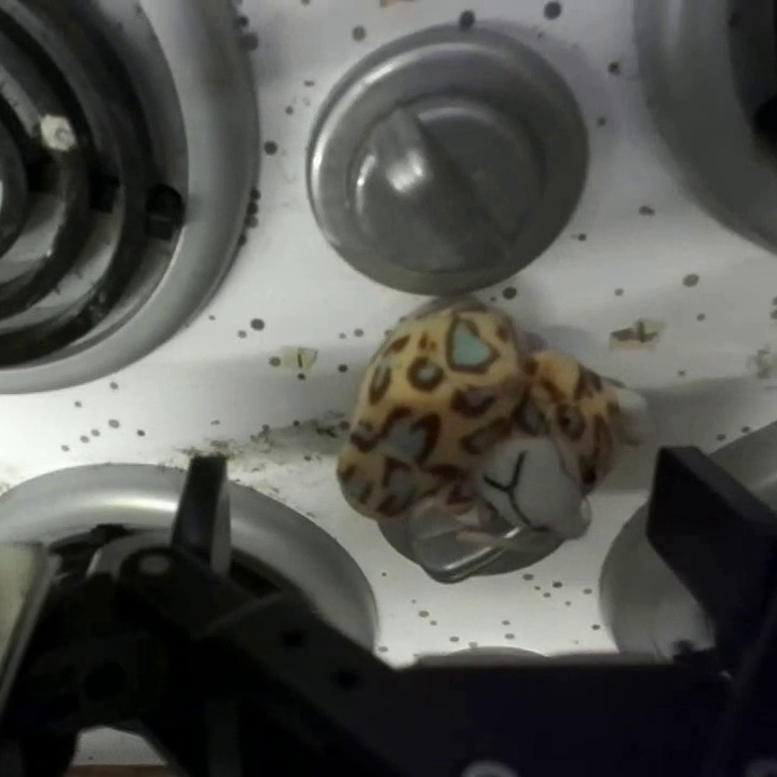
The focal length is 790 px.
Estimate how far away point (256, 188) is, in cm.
16.3
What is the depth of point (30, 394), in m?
0.207
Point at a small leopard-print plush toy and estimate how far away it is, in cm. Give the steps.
Pixel: (490, 430)
Opposite edges: (365, 374), (582, 501)
Apparent span = √((582 - 365)² + (501 - 374)²) = 251 px
Physical span ≈ 5.2 cm
Depth = focal length × physical span / apparent span = 790 × 5.2 / 251 = 16.4 cm
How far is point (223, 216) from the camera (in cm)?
16.1
